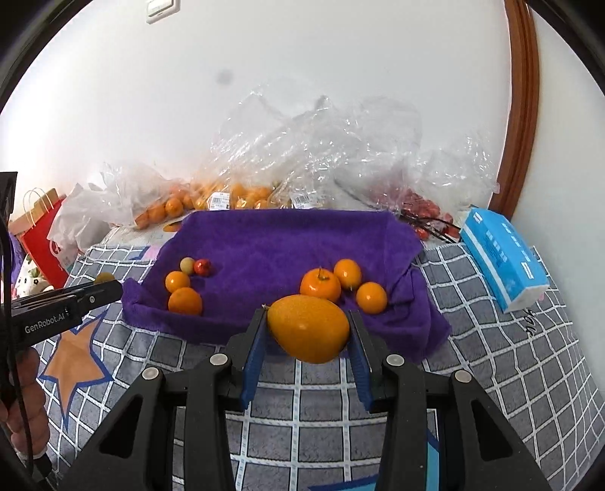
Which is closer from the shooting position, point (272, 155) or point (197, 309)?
point (197, 309)

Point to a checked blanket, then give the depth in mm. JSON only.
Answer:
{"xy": [491, 340], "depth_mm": 189}

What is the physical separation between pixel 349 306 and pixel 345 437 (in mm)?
138

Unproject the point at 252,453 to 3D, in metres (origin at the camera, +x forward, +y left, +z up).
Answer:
(0.139, 0.045, -0.162)

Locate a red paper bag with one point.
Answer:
(41, 226)

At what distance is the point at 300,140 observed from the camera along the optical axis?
0.360 m

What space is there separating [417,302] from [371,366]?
0.172 metres

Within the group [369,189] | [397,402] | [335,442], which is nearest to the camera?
[397,402]

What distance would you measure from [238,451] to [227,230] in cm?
30.6

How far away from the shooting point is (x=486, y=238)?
0.256 metres

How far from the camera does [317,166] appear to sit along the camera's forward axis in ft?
1.115

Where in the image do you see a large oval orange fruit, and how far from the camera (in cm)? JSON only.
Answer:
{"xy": [308, 332], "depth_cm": 9.6}

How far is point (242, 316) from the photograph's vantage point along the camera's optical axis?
0.246m

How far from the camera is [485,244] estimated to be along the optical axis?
10.19 inches

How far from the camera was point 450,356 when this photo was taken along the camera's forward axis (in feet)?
0.629

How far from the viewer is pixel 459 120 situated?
0.354m

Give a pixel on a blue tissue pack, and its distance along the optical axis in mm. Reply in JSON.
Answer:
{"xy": [503, 257], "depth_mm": 223}

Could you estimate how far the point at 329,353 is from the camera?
9.7 cm

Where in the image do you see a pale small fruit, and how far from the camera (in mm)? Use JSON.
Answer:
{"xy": [187, 265], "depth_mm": 283}

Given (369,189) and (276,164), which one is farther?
(276,164)

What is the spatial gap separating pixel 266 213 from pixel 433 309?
269mm

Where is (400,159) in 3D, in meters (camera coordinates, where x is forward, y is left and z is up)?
(0.288, -0.131, 0.137)
